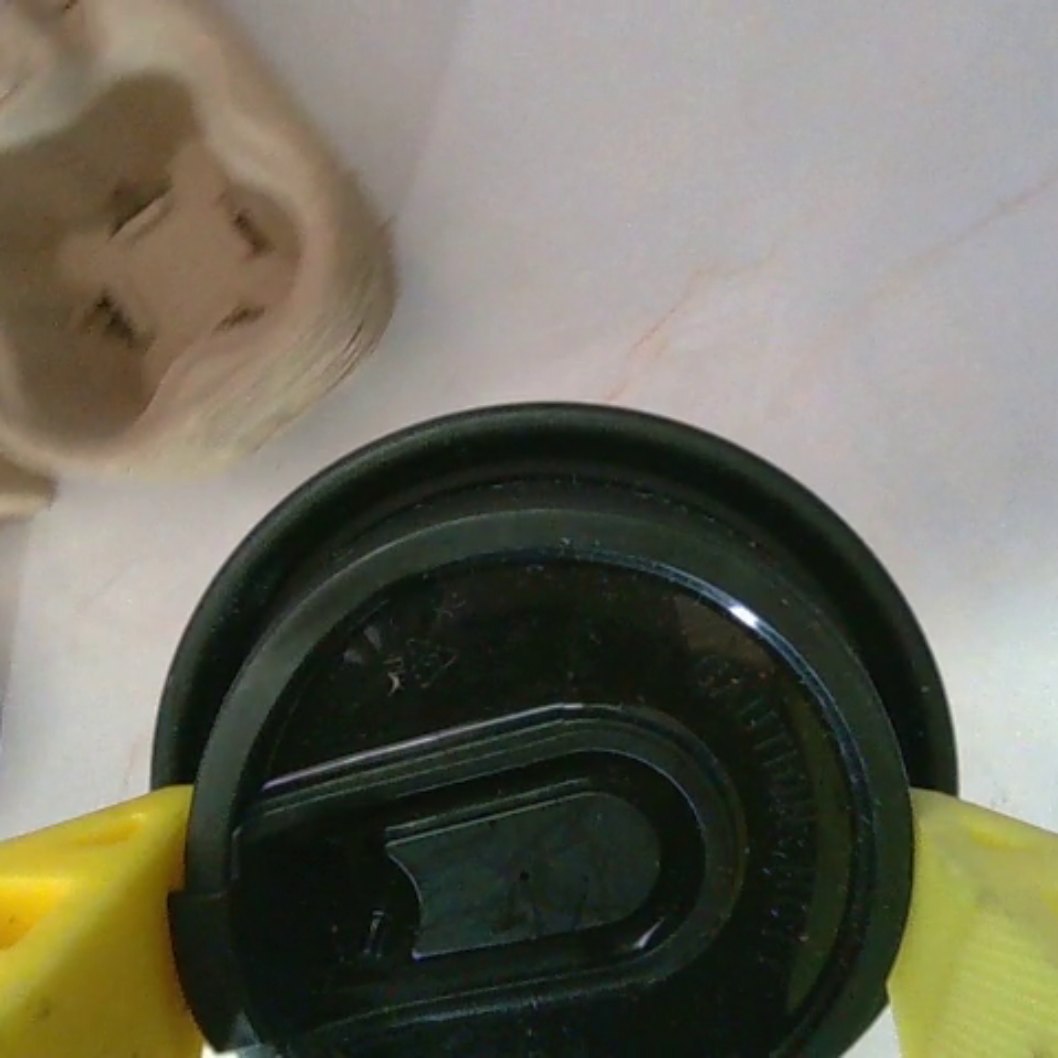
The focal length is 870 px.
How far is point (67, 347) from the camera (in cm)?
22.3
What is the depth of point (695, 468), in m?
0.093
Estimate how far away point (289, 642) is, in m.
0.080
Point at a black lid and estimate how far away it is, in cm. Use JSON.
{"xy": [554, 715], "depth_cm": 8.3}
